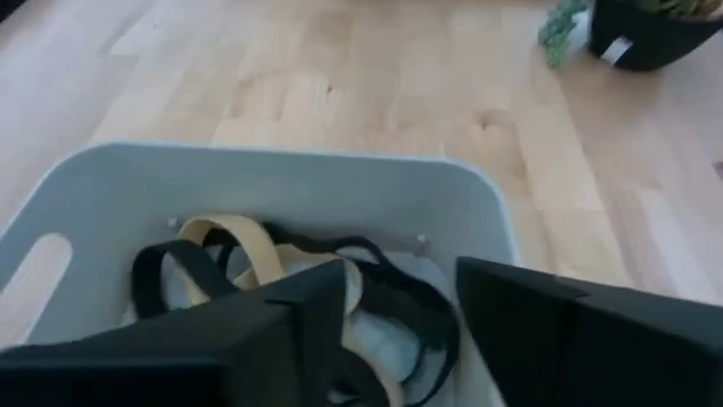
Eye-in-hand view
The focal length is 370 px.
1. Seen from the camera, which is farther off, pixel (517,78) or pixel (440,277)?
Pixel (517,78).
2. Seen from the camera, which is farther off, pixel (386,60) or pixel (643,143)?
Pixel (386,60).
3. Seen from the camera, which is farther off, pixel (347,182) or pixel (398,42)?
Pixel (398,42).
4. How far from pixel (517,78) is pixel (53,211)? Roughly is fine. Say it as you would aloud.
Thirty-three centimetres.
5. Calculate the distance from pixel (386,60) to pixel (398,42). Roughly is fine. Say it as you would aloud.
Three centimetres.
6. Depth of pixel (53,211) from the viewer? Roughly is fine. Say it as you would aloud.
Sixteen centimetres.
